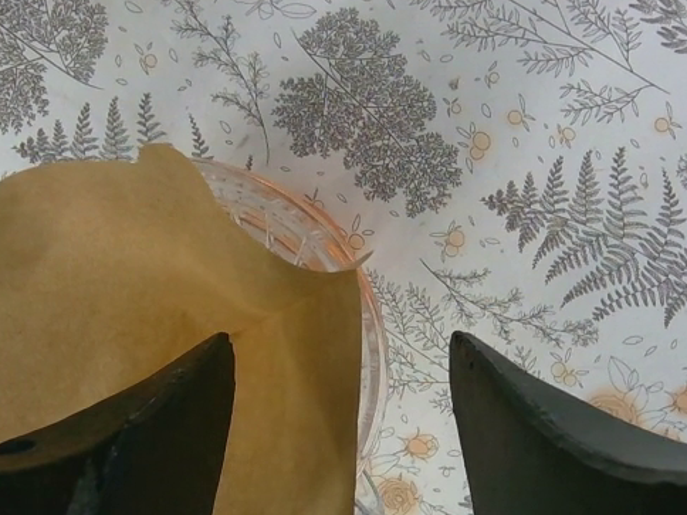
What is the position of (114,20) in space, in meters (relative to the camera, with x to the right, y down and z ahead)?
(-0.136, -0.140, 0.332)

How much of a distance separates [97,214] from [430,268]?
247mm

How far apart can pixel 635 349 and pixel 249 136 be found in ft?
0.896

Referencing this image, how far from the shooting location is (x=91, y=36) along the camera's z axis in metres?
0.333

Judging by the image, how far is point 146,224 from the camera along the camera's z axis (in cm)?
12.1

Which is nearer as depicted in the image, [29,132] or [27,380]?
[27,380]

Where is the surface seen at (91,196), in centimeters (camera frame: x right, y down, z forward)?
(-5.4, -1.3, 11.9)

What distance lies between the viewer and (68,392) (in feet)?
0.433

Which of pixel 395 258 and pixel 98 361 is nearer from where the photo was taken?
pixel 98 361

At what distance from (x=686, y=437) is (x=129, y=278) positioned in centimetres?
36.5

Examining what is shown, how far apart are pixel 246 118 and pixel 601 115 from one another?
0.212 meters

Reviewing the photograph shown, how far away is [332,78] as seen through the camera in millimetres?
333

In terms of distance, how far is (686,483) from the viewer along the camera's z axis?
0.046m

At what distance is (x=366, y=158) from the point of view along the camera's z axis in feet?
1.105

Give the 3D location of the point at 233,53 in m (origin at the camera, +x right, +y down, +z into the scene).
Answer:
(-0.065, -0.121, 0.333)

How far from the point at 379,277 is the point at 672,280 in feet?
0.594

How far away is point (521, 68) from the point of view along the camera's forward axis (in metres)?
0.331

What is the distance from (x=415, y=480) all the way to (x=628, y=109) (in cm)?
26.4

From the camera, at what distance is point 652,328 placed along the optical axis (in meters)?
0.343

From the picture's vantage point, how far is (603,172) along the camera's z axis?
336 millimetres
